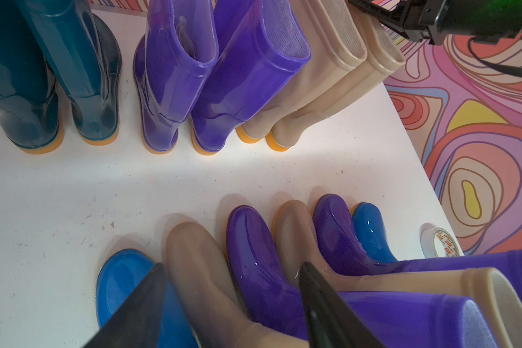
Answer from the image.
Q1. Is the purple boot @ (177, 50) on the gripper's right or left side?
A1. left

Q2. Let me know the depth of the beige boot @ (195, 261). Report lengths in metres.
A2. 0.307 metres

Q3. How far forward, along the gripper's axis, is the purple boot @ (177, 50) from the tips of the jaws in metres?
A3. 0.108 metres

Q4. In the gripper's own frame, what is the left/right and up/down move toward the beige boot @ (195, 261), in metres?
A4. 0.051 metres left; 0.180 metres down

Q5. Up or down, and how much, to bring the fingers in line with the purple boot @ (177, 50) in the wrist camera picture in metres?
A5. 0.076 metres up

